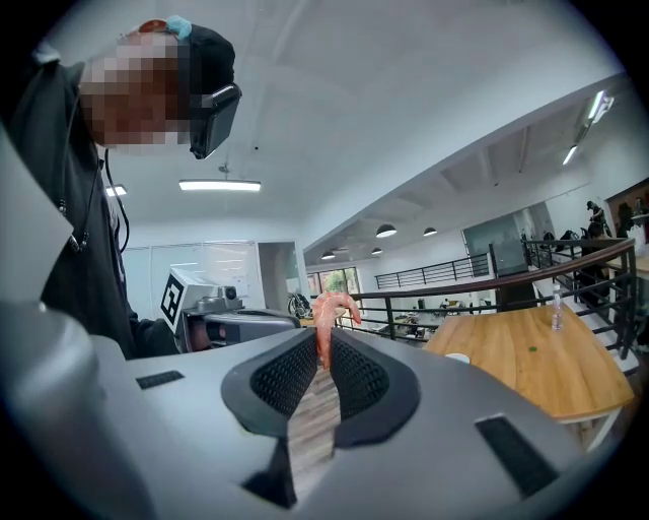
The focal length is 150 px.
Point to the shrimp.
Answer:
(328, 317)

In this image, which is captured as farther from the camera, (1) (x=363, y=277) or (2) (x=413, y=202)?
(1) (x=363, y=277)

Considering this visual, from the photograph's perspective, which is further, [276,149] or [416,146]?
[276,149]

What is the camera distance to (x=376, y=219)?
5133 millimetres

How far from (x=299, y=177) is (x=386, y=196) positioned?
2015 mm

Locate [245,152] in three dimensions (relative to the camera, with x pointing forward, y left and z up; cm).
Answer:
(204.1, 123.6, 172.6)

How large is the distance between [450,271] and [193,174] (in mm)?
7764

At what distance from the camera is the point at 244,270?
262.0 cm

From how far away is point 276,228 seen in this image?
3070 mm

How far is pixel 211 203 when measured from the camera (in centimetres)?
245.7

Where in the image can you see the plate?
(459, 359)

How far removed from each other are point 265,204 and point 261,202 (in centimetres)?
9.4

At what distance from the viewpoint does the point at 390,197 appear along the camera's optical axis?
1.536m

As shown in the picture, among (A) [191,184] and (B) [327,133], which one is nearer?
(A) [191,184]

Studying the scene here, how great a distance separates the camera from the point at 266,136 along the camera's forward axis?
1.867 m

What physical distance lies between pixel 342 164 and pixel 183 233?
293.7 cm

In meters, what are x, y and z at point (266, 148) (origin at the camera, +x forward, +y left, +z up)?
(2.073, 0.902, 1.778)

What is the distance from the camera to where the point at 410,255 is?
6196 mm

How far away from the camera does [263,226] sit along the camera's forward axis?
115.74 inches
